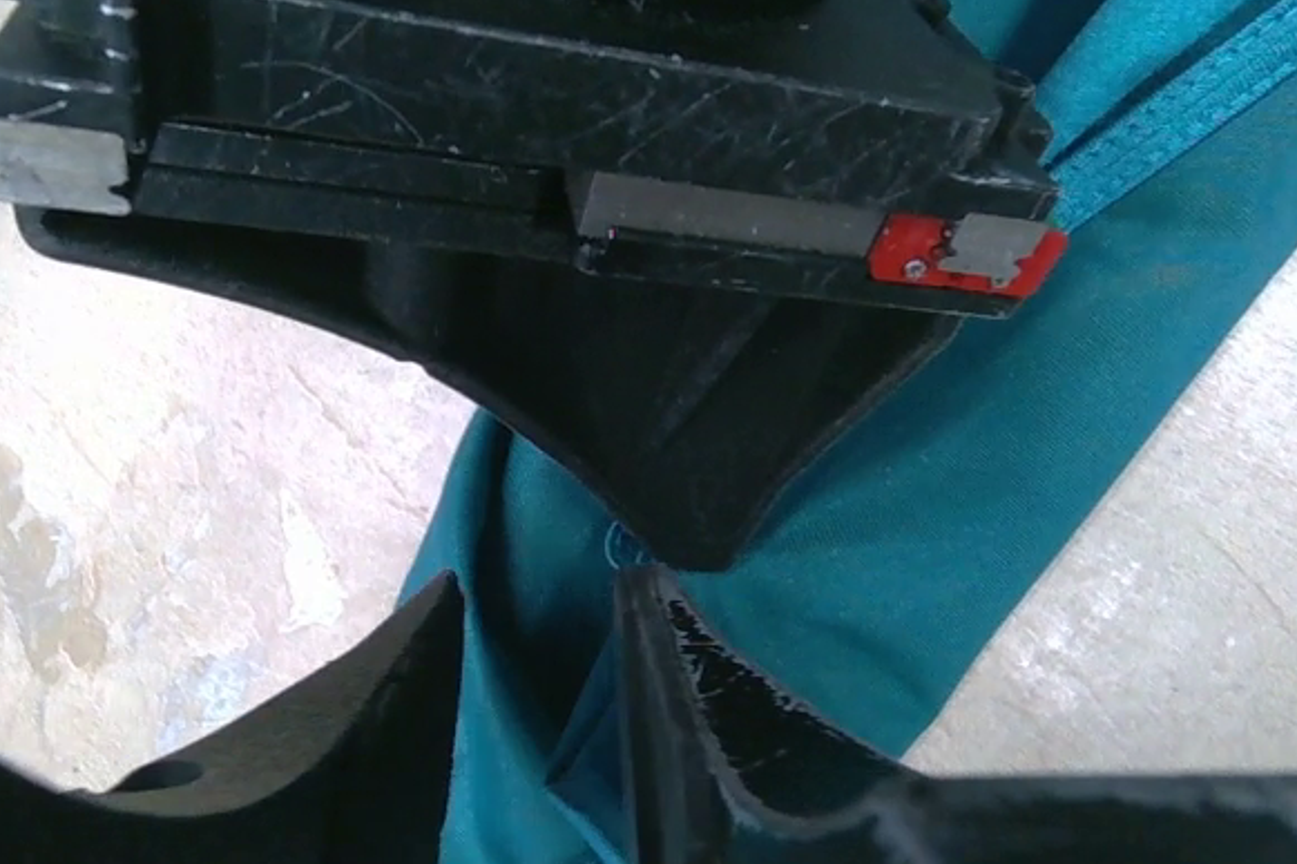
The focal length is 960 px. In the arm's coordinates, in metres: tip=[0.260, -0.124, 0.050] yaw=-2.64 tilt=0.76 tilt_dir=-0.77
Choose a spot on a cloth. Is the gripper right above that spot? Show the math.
Cloth: pixel (1231, 14)
Where the gripper would land: (617, 531)
Error right in the image ≈ 0.095 m
Error up in the image ≈ 0.085 m
Image right, in the arm's axes = (cos(yaw), sin(yaw)) = (cos(-2.64), sin(-2.64)) = (-0.877, -0.481)
Image up, in the arm's axes = (-sin(yaw), cos(yaw)) = (0.481, -0.877)
Move = error right * image right + error up * image up = 0.095 * (-0.877, -0.481) + 0.085 * (0.481, -0.877) = (-0.042, -0.120) m
Goal = tip + move = (0.260, -0.124) + (-0.042, -0.120) = (0.218, -0.244) m
Length of the move = sqrt((-0.042)^2 + (-0.120)^2) = 0.127 m
Lined up (within 0.02 m)? 0.127 >= 0.02, so no
